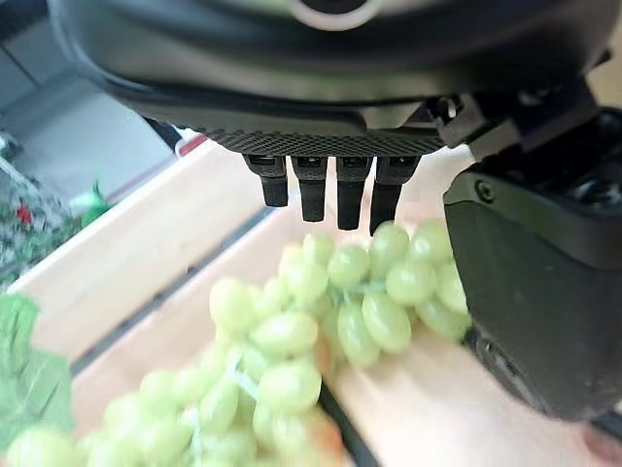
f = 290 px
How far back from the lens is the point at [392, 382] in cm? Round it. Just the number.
12
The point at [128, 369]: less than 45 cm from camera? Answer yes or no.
Yes.
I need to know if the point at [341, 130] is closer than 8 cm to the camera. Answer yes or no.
Yes.
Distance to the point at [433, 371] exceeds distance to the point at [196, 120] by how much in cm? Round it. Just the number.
6
